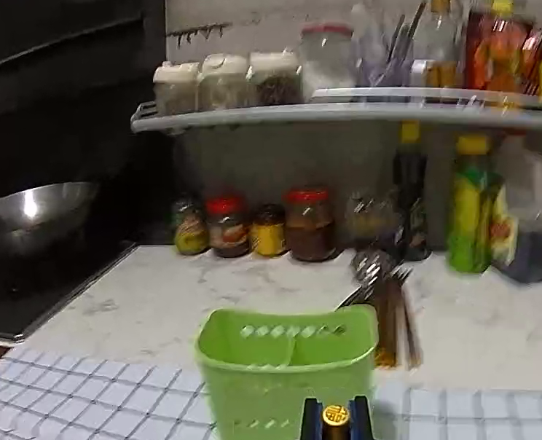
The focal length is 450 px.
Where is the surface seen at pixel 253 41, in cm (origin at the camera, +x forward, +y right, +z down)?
(81.2, -4.1, -34.3)

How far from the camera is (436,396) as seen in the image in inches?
17.20

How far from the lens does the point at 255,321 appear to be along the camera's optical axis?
15.60 inches

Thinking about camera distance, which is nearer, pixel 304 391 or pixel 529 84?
pixel 304 391

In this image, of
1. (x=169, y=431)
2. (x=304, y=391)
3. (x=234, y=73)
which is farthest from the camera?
(x=234, y=73)

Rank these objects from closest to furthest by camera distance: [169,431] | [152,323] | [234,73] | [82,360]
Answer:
[169,431]
[82,360]
[152,323]
[234,73]

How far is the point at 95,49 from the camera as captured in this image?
0.855 m

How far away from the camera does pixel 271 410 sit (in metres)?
0.335

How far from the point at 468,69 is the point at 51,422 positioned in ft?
2.591

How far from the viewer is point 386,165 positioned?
80.6 centimetres

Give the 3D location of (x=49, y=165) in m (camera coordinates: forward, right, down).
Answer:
(0.989, -0.535, -0.149)

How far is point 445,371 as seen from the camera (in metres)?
0.479

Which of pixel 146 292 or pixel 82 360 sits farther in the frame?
pixel 146 292

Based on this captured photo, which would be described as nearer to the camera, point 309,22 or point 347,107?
point 347,107

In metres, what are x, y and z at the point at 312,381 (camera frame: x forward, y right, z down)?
(0.319, 0.030, 0.120)

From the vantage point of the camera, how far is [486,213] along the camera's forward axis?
2.284 ft

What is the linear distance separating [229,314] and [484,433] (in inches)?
10.87

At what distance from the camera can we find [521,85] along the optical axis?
60.9 centimetres

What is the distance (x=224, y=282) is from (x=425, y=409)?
0.446m

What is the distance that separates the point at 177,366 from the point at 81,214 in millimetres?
427

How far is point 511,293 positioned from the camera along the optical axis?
64.8 cm

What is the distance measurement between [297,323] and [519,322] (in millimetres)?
376

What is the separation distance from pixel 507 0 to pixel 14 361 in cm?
92.7
